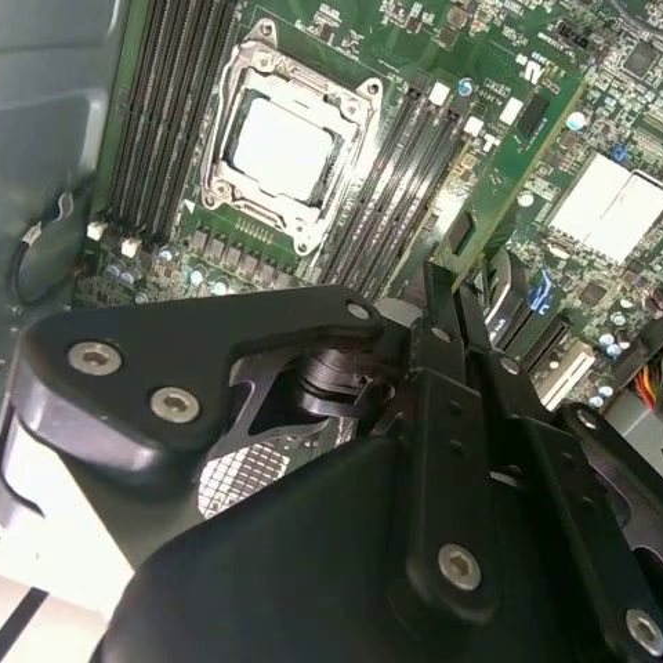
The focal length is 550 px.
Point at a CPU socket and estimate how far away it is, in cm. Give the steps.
Position in the image: (290, 131)
Edge pixels: (217, 103), (357, 174)
Size in the image = sqrt((357 - 217)^2 + (174 - 103)^2) = 157 px
Physical size ≈ 7.7 cm
Distance = focal length * physical size / size in the image = 550 * 7.7 / 157 = 27.0 cm
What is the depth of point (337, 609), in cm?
6.1
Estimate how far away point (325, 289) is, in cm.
12.0
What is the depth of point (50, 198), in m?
0.28
